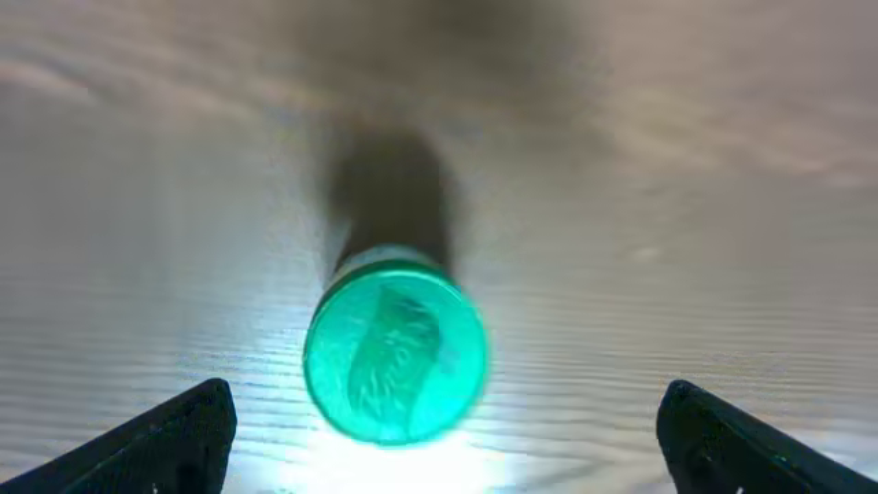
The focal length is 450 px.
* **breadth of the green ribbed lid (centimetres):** 6.2
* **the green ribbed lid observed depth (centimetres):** 15.3
